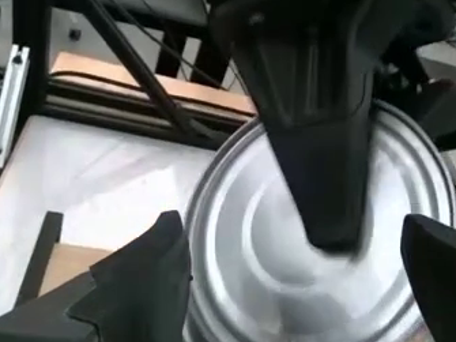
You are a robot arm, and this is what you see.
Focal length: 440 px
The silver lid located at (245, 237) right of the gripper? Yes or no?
No.
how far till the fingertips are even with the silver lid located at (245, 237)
Approximately 2.9 cm.
